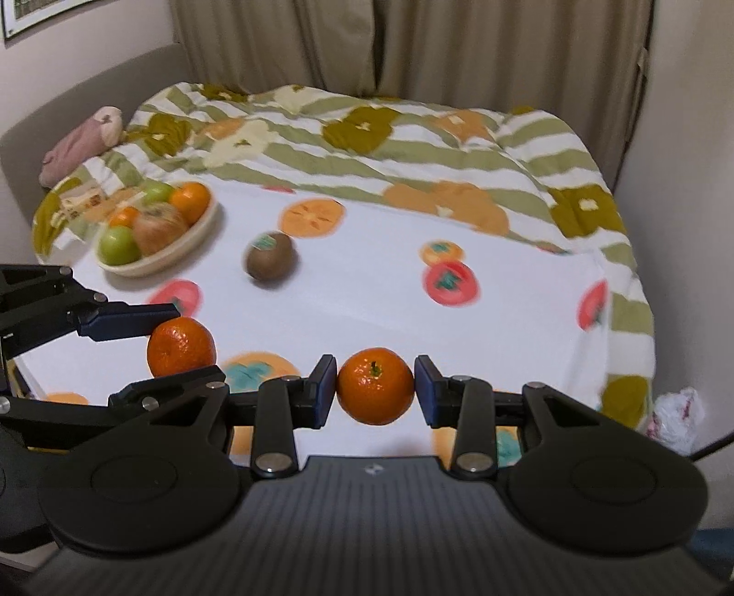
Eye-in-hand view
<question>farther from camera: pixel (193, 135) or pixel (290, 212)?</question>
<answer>pixel (193, 135)</answer>
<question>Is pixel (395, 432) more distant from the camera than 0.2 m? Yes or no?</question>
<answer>Yes</answer>
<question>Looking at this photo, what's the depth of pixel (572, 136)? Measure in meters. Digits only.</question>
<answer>0.852</answer>
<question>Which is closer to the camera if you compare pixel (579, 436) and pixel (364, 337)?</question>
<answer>pixel (579, 436)</answer>
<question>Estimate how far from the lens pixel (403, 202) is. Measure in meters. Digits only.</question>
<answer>0.745</answer>
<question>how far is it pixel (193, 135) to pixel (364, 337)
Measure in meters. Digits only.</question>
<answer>1.211</answer>
